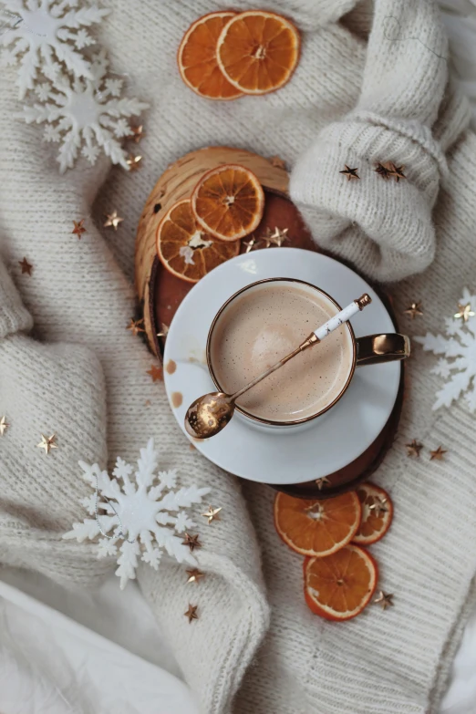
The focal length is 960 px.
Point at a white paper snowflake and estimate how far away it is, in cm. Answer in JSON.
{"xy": [138, 513], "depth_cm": 62.2}
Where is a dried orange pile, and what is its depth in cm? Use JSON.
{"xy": [336, 545], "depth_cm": 64.8}
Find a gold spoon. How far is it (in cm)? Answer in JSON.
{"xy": [223, 404], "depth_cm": 55.4}
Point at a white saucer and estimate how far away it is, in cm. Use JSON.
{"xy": [319, 432], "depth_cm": 59.8}
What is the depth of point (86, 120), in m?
0.66
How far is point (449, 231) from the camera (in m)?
0.65
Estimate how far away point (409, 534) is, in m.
0.66
